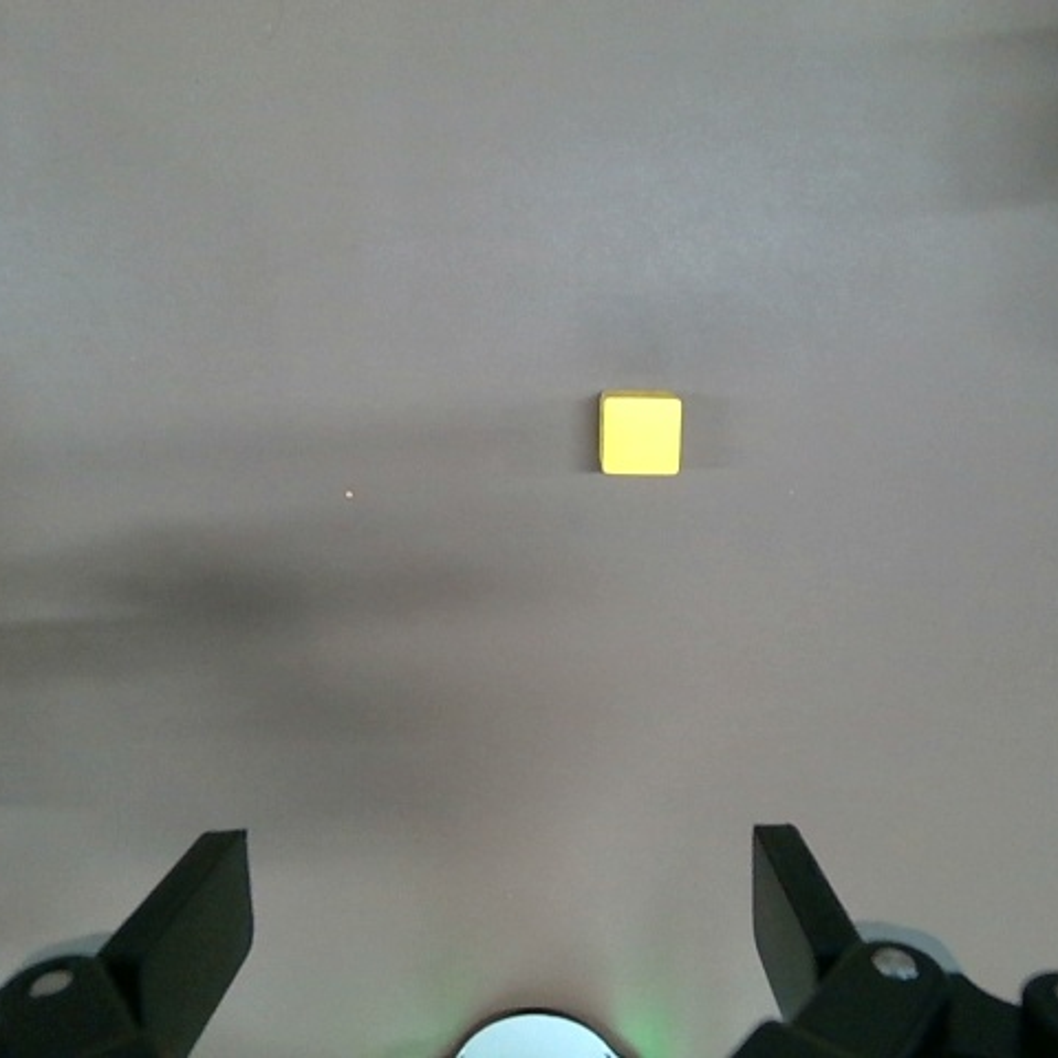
gripper opening for the yellow block ... 5.1 cm
